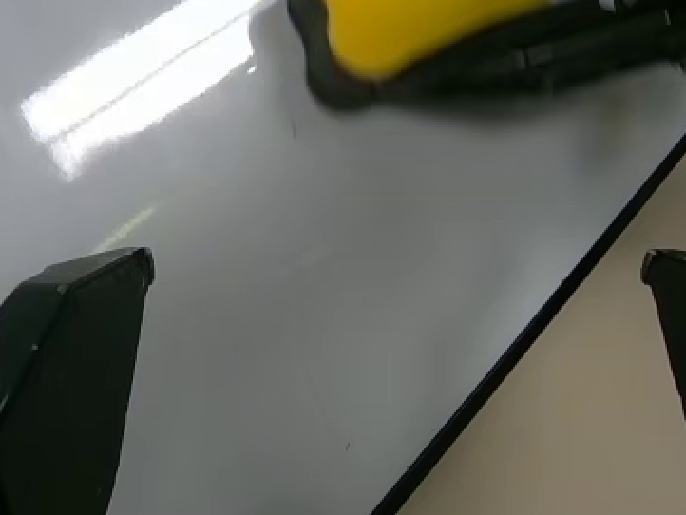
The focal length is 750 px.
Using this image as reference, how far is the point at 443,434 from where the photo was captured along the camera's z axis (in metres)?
0.173

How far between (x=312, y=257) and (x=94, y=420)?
0.087 m

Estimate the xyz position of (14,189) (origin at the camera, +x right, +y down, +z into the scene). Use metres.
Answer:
(-0.060, -0.013, 0.137)

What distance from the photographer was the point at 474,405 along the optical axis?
0.178m

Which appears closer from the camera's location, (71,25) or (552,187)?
(71,25)

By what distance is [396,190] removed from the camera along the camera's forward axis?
0.178m

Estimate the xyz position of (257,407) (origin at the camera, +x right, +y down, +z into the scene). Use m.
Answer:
(-0.017, 0.030, 0.150)

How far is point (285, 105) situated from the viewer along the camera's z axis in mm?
169

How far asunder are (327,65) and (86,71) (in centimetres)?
5.0

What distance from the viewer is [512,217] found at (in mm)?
191

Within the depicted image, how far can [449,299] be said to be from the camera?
0.588ft

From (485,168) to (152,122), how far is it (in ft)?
0.277

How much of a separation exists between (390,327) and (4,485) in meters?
0.115

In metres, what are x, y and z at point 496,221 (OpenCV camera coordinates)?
(0.039, -0.009, 0.189)

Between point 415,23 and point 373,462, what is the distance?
0.095 metres

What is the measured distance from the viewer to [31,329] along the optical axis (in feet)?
0.231

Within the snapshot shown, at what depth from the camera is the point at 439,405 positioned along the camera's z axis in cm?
17.3

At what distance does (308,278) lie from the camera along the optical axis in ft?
0.535

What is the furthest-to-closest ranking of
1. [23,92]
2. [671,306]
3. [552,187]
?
[552,187] → [23,92] → [671,306]

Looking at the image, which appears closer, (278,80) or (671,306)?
(671,306)

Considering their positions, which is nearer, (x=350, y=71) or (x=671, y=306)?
(x=671, y=306)

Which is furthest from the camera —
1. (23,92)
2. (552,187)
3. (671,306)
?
(552,187)

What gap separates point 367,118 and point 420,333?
52 millimetres
